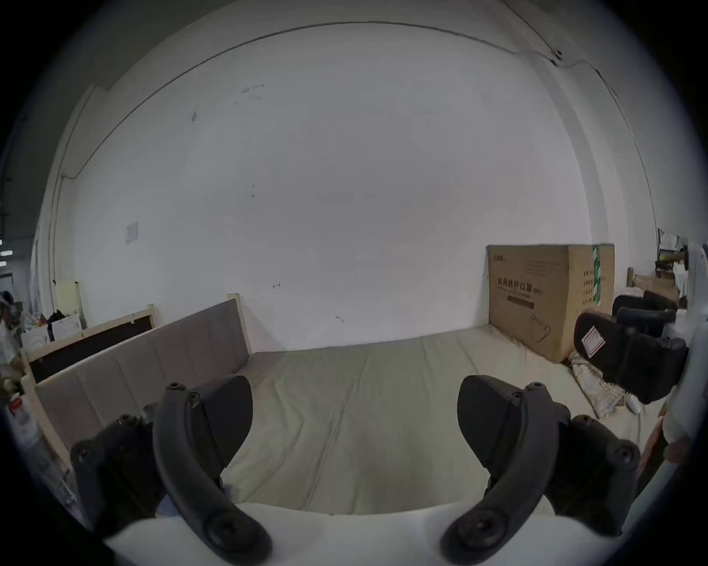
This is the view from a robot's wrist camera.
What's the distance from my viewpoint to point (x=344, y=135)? 100.7 centimeters.
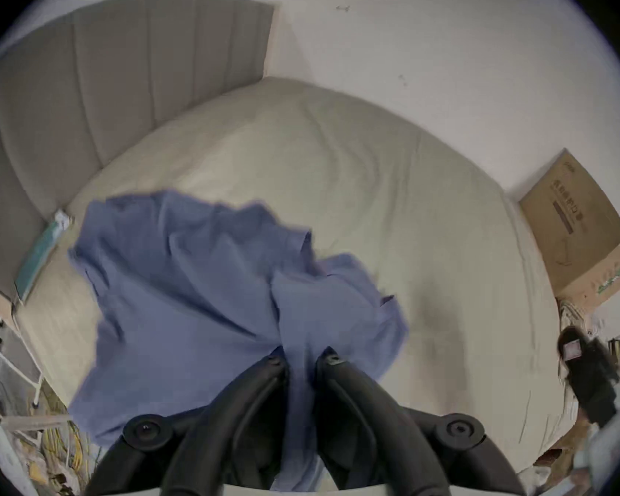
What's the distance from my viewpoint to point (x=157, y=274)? 18.3 centimeters.
